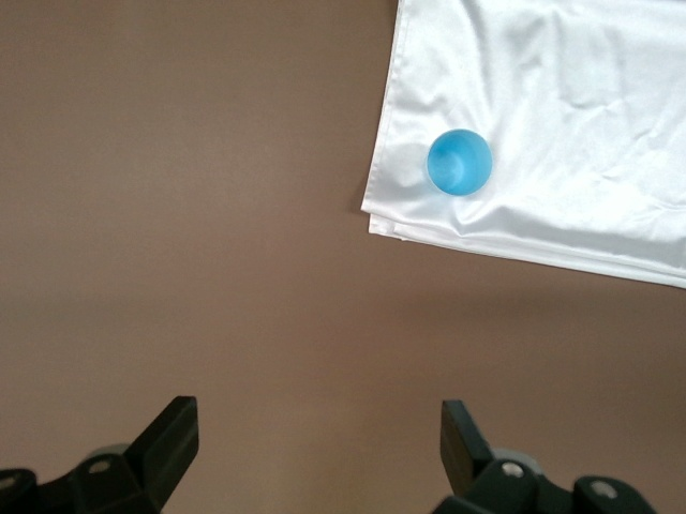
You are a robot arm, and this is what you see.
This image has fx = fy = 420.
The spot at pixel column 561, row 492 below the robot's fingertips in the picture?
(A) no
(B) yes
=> B
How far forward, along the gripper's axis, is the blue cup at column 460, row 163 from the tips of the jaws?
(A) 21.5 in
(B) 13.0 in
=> B
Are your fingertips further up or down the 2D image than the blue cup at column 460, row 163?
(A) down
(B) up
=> A
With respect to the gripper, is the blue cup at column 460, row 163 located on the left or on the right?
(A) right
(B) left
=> A
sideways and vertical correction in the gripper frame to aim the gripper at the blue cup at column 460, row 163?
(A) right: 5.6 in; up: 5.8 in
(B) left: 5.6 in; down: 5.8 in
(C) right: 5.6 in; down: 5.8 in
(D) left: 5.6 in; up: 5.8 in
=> A
